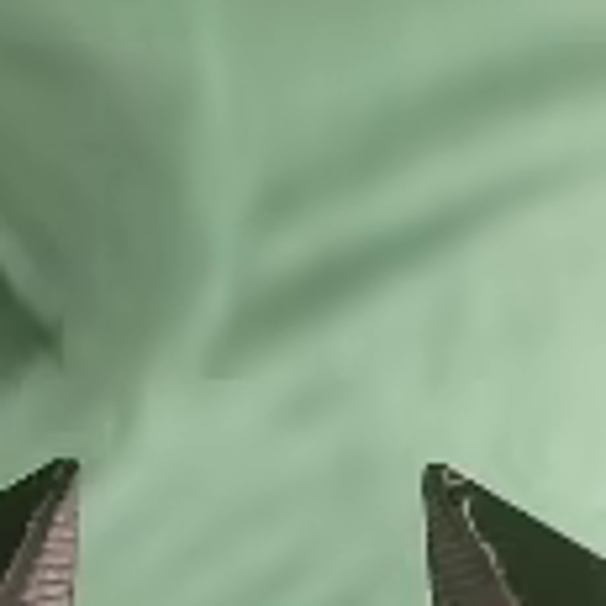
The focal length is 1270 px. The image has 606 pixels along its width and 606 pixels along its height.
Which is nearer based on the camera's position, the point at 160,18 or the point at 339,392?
the point at 160,18

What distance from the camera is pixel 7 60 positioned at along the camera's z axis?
0.545ft

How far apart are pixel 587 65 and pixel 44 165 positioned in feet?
0.363

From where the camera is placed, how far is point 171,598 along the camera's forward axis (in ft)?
0.853

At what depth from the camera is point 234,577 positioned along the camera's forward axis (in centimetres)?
26.9

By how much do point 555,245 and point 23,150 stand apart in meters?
0.130

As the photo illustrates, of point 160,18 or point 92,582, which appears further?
point 92,582

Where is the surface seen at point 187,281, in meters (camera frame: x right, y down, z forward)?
(-0.019, -0.003, 0.210)

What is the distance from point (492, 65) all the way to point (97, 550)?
0.114m

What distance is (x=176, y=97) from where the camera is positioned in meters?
0.186

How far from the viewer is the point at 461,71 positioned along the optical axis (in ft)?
0.718

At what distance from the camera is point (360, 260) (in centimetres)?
23.3

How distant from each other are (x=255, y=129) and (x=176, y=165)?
14 millimetres

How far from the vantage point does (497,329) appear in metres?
0.273

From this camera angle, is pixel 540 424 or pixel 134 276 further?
pixel 540 424

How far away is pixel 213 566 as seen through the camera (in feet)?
0.861

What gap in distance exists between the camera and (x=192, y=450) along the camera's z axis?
0.236 metres

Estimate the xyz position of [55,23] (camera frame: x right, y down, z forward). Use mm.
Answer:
(-33, -37, 167)

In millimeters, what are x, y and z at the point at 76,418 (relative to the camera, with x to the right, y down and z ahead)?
(-38, 20, 213)

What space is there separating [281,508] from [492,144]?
8.7 cm

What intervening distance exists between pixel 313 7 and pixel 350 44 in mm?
11
